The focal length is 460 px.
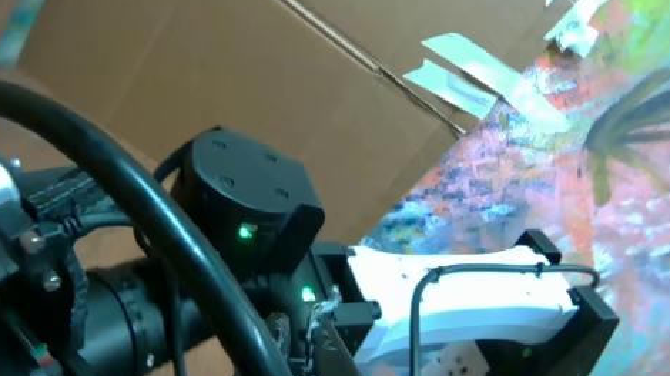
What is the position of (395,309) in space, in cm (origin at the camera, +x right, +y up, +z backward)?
(3.8, -7.8, -30.3)

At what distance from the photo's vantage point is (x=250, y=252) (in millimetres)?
221

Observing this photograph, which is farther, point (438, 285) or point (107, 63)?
point (107, 63)

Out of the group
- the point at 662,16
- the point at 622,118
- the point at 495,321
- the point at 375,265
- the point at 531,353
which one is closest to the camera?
the point at 375,265

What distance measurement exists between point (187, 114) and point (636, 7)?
2.872ft

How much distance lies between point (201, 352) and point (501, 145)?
0.691 m

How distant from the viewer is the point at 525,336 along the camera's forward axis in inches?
15.11

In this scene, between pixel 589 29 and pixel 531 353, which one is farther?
pixel 589 29

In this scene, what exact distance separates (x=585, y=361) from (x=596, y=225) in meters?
0.744

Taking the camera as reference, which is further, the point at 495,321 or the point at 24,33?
the point at 24,33

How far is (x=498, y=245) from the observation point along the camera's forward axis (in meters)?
1.061

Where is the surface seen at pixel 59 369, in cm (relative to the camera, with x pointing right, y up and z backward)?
(-9.6, -6.4, -15.6)

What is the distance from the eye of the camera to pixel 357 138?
0.956m

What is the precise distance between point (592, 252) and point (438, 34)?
0.603m

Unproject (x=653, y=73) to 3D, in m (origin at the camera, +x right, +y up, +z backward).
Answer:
(0.604, 0.219, -0.909)

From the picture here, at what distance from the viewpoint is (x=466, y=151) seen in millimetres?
971

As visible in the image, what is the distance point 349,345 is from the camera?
0.946ft

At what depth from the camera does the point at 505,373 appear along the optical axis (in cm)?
41.5

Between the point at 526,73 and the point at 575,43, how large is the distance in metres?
0.098

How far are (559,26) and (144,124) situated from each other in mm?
838

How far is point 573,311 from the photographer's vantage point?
381mm

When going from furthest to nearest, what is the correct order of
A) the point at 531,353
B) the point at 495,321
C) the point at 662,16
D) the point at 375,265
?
the point at 662,16 > the point at 531,353 > the point at 495,321 > the point at 375,265

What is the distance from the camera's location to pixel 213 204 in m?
0.199
